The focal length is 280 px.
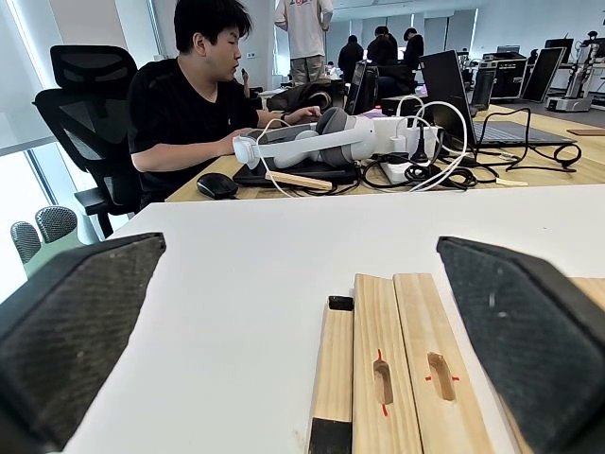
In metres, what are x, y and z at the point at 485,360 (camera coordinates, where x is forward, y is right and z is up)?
(0.068, 0.044, -0.030)

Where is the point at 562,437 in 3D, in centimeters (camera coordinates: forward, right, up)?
(4.7, 4.4, -3.4)

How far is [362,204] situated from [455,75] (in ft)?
1.767

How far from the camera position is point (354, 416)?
0.555 ft

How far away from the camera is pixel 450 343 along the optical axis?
0.653ft

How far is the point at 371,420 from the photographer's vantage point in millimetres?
165

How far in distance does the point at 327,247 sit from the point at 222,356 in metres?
0.184

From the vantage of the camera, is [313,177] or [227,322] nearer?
[227,322]

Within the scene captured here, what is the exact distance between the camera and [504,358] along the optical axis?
62 millimetres

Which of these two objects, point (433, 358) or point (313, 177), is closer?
point (433, 358)

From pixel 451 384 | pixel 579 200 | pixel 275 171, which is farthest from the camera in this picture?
pixel 275 171

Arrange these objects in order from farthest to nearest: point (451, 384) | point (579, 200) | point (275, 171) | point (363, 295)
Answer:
1. point (275, 171)
2. point (579, 200)
3. point (363, 295)
4. point (451, 384)

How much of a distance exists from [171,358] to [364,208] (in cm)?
33.5

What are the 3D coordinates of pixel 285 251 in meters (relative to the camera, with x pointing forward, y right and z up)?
(0.364, -0.019, -0.021)

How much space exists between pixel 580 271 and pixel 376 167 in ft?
1.359

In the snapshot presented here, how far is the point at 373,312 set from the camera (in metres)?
0.231

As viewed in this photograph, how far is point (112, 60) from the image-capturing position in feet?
3.760

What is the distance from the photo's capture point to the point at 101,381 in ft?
0.208

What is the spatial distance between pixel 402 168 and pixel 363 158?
79 millimetres

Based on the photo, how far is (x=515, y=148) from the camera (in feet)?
2.303

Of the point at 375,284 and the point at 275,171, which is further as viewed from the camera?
the point at 275,171

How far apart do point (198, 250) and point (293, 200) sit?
191mm

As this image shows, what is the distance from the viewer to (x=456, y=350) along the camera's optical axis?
0.637 feet
